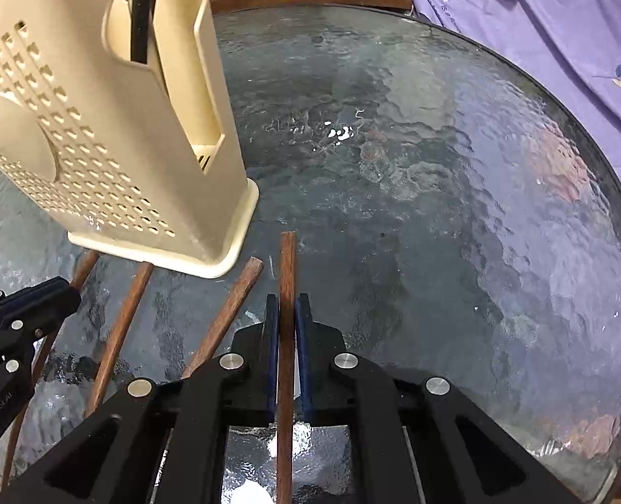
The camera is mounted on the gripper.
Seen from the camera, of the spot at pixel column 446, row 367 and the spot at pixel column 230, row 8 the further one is the spot at pixel column 230, row 8.
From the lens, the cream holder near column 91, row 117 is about 5.4 cm away.
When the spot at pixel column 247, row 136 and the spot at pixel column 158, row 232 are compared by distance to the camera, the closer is the spot at pixel column 158, row 232.
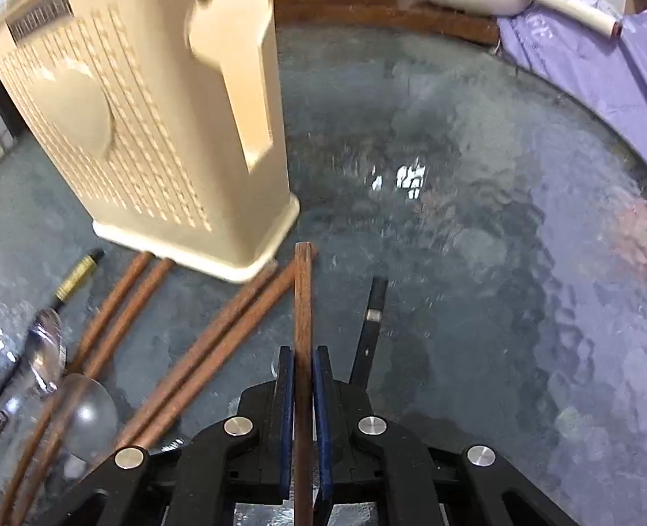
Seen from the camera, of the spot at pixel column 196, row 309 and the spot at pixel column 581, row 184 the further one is the spot at pixel column 581, row 184.
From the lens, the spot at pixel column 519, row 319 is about 15.2 cm away.
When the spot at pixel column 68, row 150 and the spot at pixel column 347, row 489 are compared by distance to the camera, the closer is the spot at pixel column 347, row 489.
